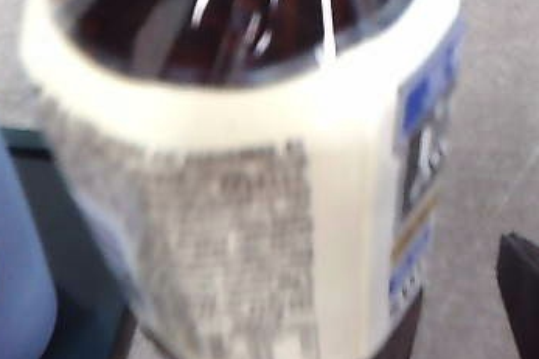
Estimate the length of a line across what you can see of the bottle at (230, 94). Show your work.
True span ≈ 5.4 cm
Edges: (42, 94), (449, 94)
Span in the image = 449 - 42 = 407 px
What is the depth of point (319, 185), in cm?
8.7
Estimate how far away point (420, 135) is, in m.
0.10
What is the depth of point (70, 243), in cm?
26.1
